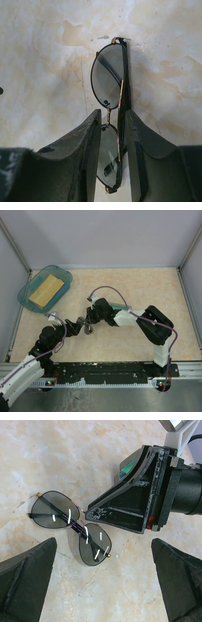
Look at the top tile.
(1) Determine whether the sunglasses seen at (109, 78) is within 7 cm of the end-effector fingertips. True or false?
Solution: true
